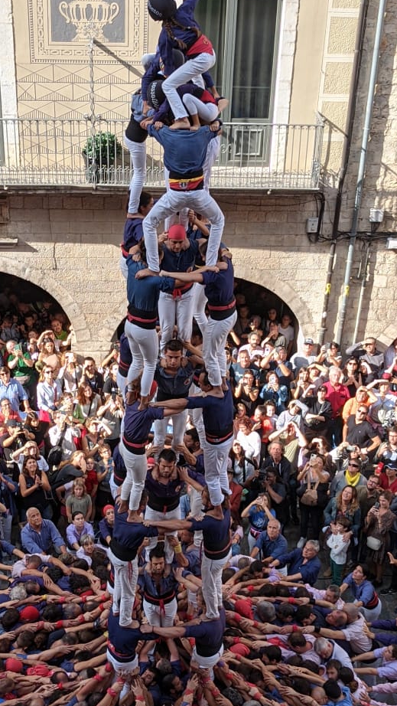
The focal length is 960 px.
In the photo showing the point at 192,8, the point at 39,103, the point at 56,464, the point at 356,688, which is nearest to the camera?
the point at 192,8

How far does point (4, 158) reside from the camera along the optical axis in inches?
680

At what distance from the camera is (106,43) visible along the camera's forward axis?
16.7 m

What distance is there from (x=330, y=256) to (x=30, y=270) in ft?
18.2

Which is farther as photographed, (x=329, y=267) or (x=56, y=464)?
(x=329, y=267)

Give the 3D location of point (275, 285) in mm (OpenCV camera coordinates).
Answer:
(1443, -1239, 18071)

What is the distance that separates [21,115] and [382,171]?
6495 millimetres

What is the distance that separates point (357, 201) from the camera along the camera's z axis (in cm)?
1763

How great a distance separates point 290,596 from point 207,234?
511cm

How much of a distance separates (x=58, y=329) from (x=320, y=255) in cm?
518

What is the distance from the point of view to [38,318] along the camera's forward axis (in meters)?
19.0

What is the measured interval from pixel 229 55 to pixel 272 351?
5262mm

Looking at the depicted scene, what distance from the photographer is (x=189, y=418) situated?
10837mm

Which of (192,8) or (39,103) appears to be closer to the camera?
(192,8)

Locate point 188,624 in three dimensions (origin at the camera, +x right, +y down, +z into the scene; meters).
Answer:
(-0.10, 2.83, 9.95)

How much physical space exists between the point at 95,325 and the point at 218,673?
9177 mm

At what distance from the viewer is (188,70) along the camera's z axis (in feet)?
25.7

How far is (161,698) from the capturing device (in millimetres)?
10142

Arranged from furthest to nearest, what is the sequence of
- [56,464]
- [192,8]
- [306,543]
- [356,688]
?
[56,464] → [306,543] → [356,688] → [192,8]

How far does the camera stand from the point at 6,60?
1677cm

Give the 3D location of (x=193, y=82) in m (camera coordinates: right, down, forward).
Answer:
(-0.04, -2.22, 8.07)

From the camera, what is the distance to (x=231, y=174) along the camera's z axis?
17.2m

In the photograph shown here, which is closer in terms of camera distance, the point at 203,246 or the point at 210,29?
the point at 203,246
